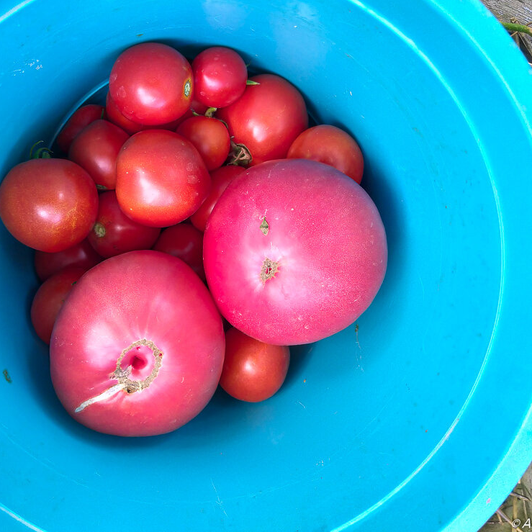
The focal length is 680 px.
narrower than 180mm, the ripe red tomato at <137, 345>? -> yes
In this picture, how far from the camera is the ripe red tomato at <137, 345>? -> roughly 335mm
